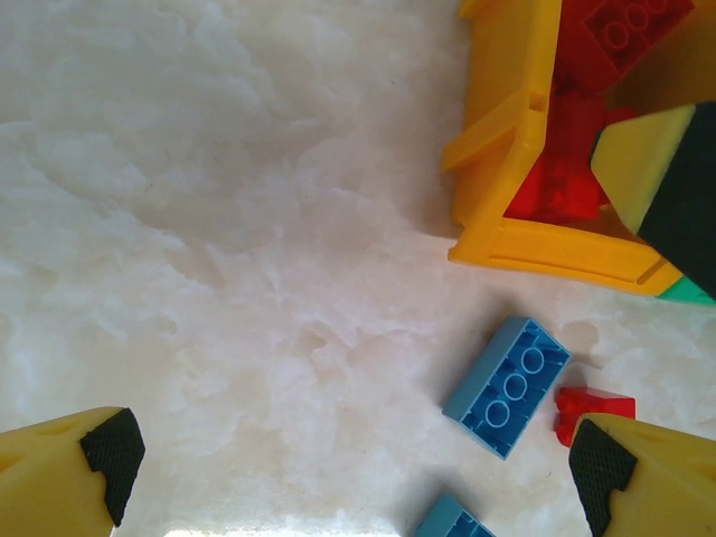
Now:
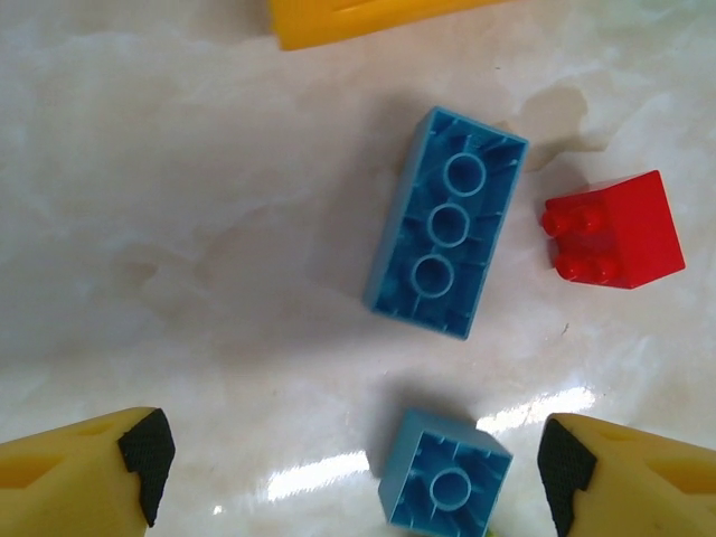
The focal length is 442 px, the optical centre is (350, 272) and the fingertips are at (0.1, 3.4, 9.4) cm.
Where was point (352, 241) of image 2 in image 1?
[447, 370]
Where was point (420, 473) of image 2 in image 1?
out of view
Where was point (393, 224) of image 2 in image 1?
[483, 373]
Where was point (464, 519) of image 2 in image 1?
out of view
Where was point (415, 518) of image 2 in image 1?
out of view
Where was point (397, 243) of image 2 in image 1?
[486, 386]
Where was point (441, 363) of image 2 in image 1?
[471, 469]
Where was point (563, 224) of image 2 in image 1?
[570, 407]
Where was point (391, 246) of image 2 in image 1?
[482, 387]
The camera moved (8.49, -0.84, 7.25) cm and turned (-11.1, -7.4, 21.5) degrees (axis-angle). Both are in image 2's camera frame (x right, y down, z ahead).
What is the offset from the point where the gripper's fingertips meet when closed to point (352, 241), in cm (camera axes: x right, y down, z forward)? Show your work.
Match in image 1: (447, 370)
Lens distortion: small
Corrected for the turn = (447, 370) rotated by (11.1, 7.4, -21.5) degrees = (520, 233)
Disparity in x = 520 - 352 = 168 px
Pixels from centre = 520 - 350 = 170 px
Depth = (focal length * move right - pixels from centre * move ahead) / disparity = (442 * 8.49 - 170 * 7.25) / 168 = (3752.58 - 1232.5) / 168 = 2520.08 / 168 = 15.0 cm
Right of the camera = (x - centre x) * depth / focal length = (352 - 350) * 15.0 / 442 = 0.1 cm
Down from the camera = (y - centre y) * depth / focal length = (241 - 272) * 15.0 / 442 = -1.1 cm
Offset = (right, down, depth) - fingertips = (0.1, -1.1, 15.0) - (0.1, 3.4, 9.4) = (0.0, -4.5, 5.6) cm
Between the fingers? no
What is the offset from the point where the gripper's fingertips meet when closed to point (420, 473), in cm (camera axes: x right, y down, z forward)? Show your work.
Match in image 1: out of view, so can't triangulate
Depth ~ 13.9 cm
Right of the camera = (x - centre x) * depth / focal length = (420 - 350) * 13.9 / 442 = 2.2 cm
Down from the camera = (y - centre y) * depth / focal length = (473 - 272) * 13.9 / 442 = 6.3 cm
Offset = (right, down, depth) - fingertips = (2.2, 6.3, 13.9) - (0.1, 3.4, 9.4) = (2.1, 2.9, 4.5) cm
Between the fingers? no
